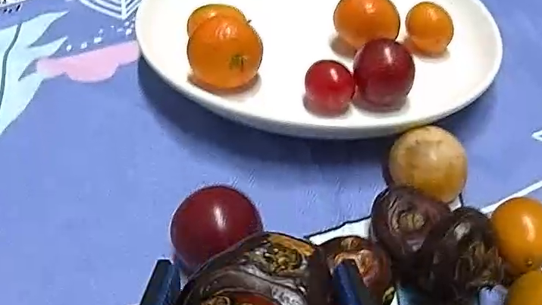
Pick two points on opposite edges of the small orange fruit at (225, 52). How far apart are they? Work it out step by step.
Actual span ~ 4.3 cm
Endpoints: (187, 52), (261, 52)
Apparent span = 261 - 187 = 74 px
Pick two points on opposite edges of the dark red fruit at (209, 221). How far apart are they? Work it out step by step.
Actual span ~ 3.8 cm
Endpoints: (172, 243), (248, 199)
Apparent span = sqrt((248 - 172)**2 + (243 - 199)**2) = 88 px
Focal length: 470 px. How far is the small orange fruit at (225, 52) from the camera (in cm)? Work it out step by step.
Distance from the camera = focal length * actual span / apparent span = 470 * 4.3 / 74 = 27.3 cm
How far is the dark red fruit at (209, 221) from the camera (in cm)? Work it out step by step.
Distance from the camera = focal length * actual span / apparent span = 470 * 3.8 / 88 = 20.3 cm
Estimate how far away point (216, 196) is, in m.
0.198
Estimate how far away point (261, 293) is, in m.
0.108
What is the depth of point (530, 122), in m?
0.270
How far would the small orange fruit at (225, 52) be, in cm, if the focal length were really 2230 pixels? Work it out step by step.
Distance from the camera = focal length * actual span / apparent span = 2230 * 4.3 / 74 = 129.6 cm
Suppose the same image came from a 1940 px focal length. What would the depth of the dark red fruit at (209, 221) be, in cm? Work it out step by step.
Distance from the camera = focal length * actual span / apparent span = 1940 * 3.8 / 88 = 83.8 cm
